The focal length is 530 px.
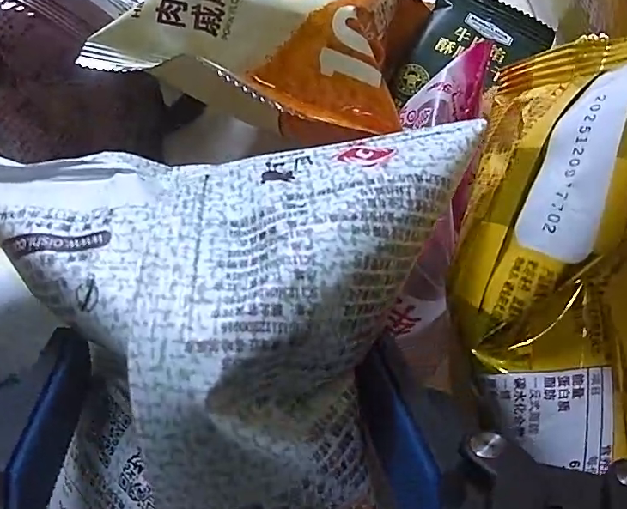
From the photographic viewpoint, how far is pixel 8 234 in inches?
3.60

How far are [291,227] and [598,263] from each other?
0.185 ft

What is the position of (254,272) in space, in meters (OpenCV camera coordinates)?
(-0.010, 0.003, 0.086)

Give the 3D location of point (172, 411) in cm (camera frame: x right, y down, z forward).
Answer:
(-2.2, 2.6, 8.1)

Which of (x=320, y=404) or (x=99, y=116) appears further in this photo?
(x=99, y=116)

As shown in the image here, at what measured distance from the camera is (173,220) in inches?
3.66

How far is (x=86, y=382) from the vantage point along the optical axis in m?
0.098

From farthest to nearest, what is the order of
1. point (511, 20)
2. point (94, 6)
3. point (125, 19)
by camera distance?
point (511, 20), point (94, 6), point (125, 19)

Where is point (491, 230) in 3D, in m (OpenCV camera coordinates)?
(0.037, -0.004, 0.103)

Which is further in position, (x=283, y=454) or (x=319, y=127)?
(x=319, y=127)

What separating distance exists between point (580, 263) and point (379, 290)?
3.8cm

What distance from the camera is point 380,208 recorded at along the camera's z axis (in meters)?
0.090

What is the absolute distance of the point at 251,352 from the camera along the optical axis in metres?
0.082

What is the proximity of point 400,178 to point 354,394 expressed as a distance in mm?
42

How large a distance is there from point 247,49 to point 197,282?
8.7 centimetres

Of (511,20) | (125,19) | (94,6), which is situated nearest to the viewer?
(125,19)

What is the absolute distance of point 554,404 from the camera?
91mm

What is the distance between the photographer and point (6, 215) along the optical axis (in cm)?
9.2

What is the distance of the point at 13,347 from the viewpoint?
12.5 centimetres

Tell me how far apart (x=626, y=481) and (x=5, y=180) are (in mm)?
133

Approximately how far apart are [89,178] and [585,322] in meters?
0.102

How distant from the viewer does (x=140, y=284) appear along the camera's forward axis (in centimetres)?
8.6

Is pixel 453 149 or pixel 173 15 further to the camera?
pixel 173 15
